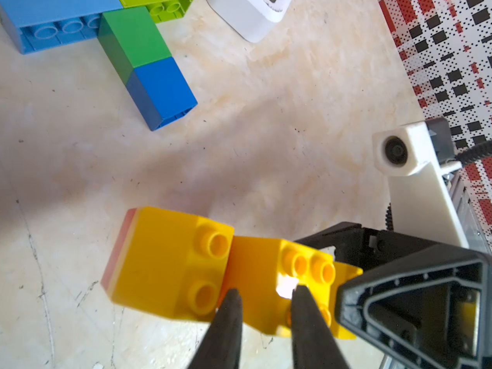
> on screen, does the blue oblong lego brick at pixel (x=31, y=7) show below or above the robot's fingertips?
The blue oblong lego brick at pixel (x=31, y=7) appears above the robot's fingertips in the picture.
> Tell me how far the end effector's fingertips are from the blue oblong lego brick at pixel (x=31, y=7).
198 millimeters from the fingertips.
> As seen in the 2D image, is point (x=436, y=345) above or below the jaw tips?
Point (x=436, y=345) appears below the jaw tips in the 2D image.
